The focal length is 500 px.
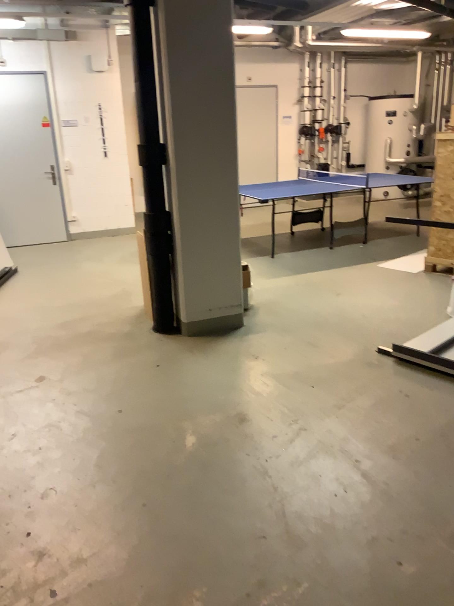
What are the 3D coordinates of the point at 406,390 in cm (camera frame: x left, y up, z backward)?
(-108, -56, -300)

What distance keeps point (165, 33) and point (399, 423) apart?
9.06 feet

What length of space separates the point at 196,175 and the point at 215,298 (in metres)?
0.94

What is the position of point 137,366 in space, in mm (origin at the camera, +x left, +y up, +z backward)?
(601, -477, -3410)

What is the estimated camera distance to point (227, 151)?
359 centimetres

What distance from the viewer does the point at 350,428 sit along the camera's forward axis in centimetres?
263

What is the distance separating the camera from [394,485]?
221cm

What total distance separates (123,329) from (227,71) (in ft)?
6.81

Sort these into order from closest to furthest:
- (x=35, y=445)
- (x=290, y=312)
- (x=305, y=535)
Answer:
1. (x=305, y=535)
2. (x=35, y=445)
3. (x=290, y=312)

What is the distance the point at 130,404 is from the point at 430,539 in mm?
1709

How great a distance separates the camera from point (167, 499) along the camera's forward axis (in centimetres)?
217

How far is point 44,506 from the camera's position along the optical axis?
85.2 inches

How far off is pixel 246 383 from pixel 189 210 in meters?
1.33

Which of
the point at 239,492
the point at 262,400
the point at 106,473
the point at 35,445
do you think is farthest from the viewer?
the point at 262,400

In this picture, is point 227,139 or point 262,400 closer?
point 262,400

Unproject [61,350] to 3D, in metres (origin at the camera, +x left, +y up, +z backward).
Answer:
(1.21, -0.40, -3.71)

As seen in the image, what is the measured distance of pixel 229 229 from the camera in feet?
12.4

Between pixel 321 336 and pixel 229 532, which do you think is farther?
pixel 321 336

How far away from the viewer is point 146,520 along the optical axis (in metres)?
2.06

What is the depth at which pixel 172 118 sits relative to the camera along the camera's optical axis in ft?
11.1

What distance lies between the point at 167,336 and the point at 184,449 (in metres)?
1.48

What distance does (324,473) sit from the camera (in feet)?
7.56

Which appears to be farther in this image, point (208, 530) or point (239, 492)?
point (239, 492)
